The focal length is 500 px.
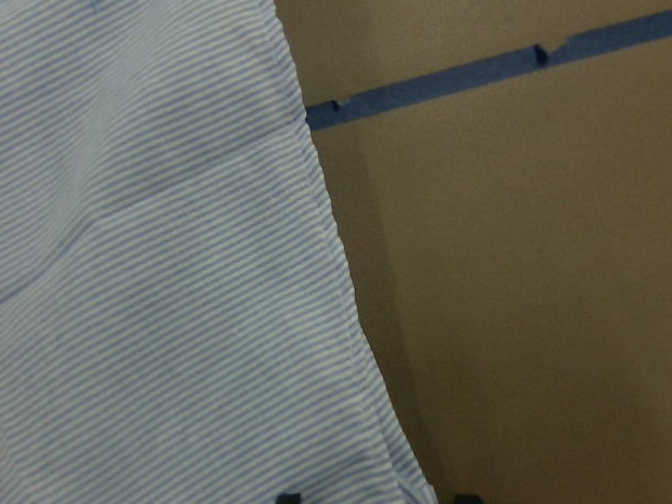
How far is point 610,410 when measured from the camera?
0.149 metres

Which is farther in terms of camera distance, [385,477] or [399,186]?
[399,186]

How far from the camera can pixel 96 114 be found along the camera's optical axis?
0.168 meters

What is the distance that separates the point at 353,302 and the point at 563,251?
6.9 centimetres

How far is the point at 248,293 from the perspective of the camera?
0.156m

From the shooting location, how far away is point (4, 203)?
16.9 centimetres

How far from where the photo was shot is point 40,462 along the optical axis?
14.7cm

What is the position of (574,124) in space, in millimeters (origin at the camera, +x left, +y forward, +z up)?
(-80, 169, 43)

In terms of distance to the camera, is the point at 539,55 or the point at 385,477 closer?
the point at 385,477

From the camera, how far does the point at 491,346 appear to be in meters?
0.157

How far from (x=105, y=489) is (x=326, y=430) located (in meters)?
0.067

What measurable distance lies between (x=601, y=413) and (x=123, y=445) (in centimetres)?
14.2

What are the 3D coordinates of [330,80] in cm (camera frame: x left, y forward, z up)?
(0.2, 18.1, 6.2)

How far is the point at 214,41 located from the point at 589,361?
0.155 metres

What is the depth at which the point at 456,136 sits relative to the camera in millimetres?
172

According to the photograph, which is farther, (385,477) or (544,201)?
(544,201)

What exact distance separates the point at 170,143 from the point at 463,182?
9.7 cm

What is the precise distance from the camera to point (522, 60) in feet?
0.575

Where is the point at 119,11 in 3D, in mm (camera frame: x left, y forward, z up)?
(76, 174, 84)

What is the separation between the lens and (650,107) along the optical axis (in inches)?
6.58

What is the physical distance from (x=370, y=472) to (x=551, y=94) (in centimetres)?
13.6
